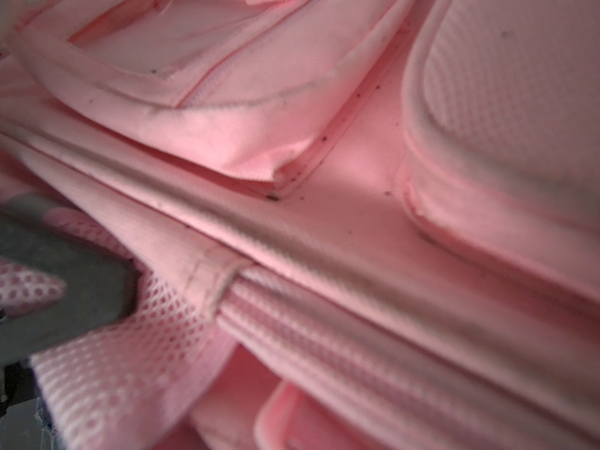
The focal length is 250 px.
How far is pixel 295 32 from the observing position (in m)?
0.07

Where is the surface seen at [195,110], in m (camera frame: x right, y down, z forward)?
(-0.028, -0.028, 0.065)

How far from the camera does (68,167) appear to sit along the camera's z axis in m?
0.07

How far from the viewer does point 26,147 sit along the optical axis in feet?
0.24

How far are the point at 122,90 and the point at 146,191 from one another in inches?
1.39

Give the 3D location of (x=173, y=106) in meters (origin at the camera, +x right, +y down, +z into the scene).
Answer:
(-0.035, -0.031, 0.069)

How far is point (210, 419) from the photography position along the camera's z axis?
6.3 cm

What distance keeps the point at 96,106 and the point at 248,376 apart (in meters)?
0.09

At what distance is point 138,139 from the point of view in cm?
7.1

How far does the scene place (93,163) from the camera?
68mm

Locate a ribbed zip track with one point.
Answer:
(374, 331)

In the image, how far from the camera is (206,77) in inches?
2.77

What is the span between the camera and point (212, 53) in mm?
73

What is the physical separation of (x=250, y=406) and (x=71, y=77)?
10.9 centimetres

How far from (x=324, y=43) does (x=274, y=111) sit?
1.01 inches
